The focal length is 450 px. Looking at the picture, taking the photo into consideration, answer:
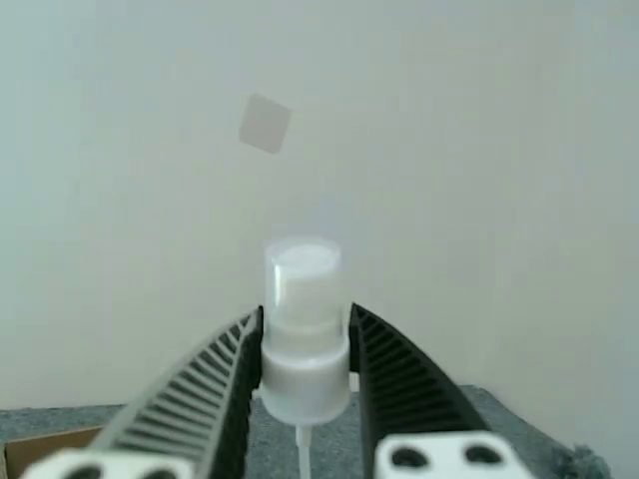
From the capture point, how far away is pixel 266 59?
518 millimetres

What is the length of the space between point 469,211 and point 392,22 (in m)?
0.300

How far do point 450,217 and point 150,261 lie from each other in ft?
1.429

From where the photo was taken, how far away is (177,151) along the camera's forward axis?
509 mm

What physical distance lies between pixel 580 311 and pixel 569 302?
0.019 m

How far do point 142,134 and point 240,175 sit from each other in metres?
0.117

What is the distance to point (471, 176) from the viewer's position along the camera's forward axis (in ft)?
2.222

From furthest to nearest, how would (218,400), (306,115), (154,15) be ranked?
1. (306,115)
2. (154,15)
3. (218,400)

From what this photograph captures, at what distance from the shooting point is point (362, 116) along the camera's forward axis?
0.592 metres

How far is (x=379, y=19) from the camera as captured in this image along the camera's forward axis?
0.546 meters

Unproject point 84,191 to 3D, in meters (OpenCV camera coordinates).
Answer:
(-0.247, -0.055, 0.477)

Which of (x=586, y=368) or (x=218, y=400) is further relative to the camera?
(x=586, y=368)

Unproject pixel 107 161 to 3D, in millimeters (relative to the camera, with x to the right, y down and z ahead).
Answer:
(-224, -87, 480)

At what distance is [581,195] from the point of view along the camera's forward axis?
0.632 meters

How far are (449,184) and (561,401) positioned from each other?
1.221 ft

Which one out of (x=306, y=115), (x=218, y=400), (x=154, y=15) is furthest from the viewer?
(x=306, y=115)

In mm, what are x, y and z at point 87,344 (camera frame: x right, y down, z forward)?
(-271, 119, 530)

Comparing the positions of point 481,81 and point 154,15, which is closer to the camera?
point 154,15

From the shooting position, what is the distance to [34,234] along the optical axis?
47.0 centimetres

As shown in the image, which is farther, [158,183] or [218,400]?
[158,183]

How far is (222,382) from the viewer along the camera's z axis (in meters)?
0.095

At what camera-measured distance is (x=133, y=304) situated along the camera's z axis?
53.6cm

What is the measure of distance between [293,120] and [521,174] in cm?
38.5
